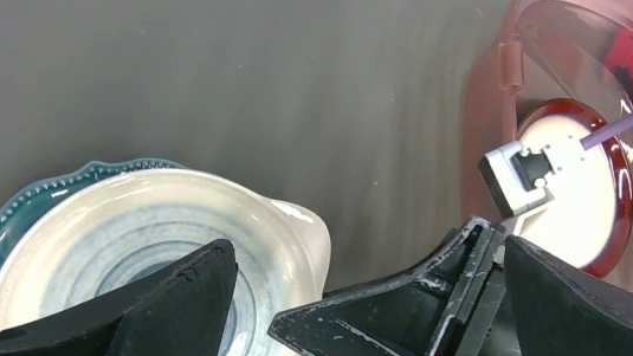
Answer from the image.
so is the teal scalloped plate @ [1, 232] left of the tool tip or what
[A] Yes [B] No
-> A
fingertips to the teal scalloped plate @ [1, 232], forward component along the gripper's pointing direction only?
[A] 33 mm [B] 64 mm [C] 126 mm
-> B
